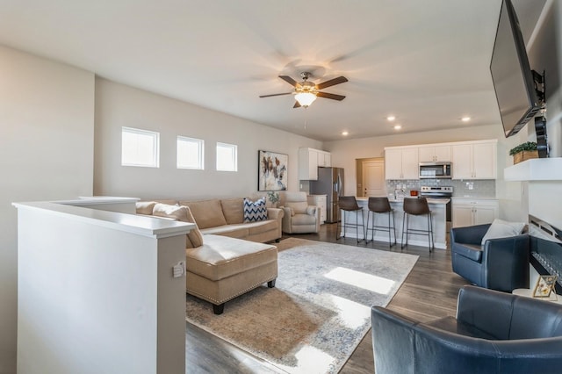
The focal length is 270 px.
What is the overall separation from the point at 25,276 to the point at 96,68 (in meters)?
2.42

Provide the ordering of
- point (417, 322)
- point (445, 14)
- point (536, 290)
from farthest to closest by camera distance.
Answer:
point (445, 14) > point (536, 290) > point (417, 322)

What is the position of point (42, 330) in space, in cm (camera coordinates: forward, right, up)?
(201, -180, -109)

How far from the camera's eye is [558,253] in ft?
5.96

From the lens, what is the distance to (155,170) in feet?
14.1

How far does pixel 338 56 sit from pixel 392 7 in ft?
2.76

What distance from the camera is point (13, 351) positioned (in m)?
2.82

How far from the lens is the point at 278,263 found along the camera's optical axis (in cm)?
402

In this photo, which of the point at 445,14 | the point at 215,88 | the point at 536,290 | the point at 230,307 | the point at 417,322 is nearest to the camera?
the point at 417,322

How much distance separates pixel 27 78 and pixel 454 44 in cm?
449

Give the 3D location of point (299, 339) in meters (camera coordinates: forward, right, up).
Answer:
(2.14, 0.15, -1.23)

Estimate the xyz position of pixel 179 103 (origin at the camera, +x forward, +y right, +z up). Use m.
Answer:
(4.62, -1.76, 1.46)

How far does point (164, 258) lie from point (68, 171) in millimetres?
2905

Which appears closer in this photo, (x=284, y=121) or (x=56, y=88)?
(x=56, y=88)

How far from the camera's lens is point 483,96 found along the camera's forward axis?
4223 mm

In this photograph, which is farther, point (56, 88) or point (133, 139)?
point (133, 139)

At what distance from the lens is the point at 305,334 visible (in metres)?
2.20

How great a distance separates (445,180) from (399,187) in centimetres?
110

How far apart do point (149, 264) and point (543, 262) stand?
2951 millimetres

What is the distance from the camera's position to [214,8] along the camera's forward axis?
212 centimetres

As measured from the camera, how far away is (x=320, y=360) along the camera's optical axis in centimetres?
189

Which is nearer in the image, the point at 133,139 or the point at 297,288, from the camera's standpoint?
the point at 297,288

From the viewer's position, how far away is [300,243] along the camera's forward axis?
5293mm
